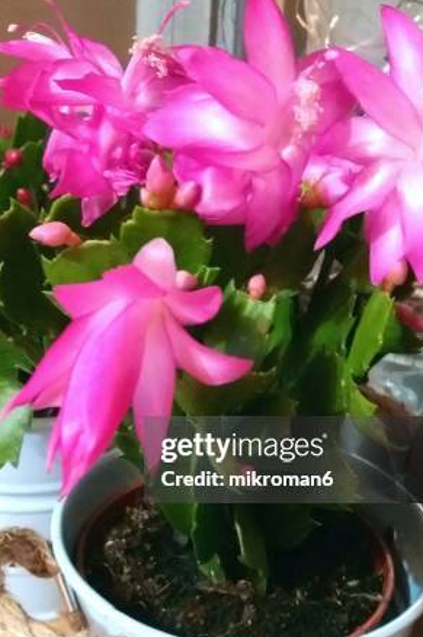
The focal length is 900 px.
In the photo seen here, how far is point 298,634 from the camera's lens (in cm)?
47

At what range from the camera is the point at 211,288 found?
0.31 m

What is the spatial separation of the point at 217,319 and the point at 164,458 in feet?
0.31

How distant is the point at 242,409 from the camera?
43 centimetres

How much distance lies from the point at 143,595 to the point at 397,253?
257 mm

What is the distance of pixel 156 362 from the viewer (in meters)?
0.30

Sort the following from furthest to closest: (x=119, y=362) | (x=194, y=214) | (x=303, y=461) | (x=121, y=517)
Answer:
(x=121, y=517) → (x=303, y=461) → (x=194, y=214) → (x=119, y=362)

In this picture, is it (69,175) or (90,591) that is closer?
(69,175)

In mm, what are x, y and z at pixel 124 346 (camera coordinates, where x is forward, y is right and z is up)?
(292, -28, -9)

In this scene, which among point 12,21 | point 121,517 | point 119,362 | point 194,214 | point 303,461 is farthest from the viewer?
point 12,21

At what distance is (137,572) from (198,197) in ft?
0.81

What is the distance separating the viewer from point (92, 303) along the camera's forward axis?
0.99 feet

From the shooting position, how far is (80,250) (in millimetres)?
367

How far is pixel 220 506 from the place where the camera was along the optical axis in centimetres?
46

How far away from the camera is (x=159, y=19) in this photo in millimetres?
1568

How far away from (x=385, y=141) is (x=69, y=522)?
0.95 feet

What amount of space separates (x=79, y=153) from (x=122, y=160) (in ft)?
0.06

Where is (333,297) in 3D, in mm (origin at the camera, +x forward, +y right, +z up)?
(448, 61, 11)

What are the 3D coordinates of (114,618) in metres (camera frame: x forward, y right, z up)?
(0.44, -0.05, -0.15)

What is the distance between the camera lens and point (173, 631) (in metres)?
0.47

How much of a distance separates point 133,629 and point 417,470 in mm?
251
